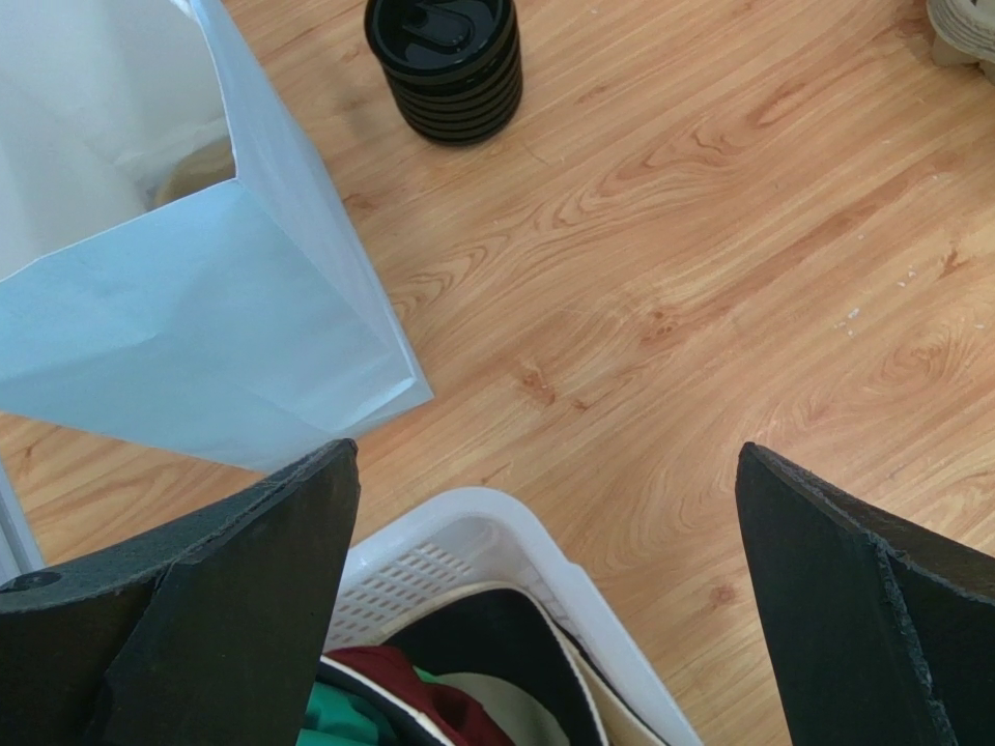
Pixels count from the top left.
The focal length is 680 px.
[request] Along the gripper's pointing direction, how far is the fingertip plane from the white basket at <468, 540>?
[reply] 3.0 in in the pointing direction.
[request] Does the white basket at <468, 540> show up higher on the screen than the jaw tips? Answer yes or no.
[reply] No.
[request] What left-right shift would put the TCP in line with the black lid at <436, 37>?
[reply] Approximately 2.8 in to the left.
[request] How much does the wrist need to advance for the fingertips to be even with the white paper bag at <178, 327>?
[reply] Approximately 2.9 in.
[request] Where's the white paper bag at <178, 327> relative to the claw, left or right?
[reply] My answer: left.
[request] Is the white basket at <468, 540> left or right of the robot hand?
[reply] The answer is left.
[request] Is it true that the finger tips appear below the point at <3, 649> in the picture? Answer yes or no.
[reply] No.
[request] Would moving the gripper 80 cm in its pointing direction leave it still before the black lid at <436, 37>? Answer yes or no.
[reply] No.
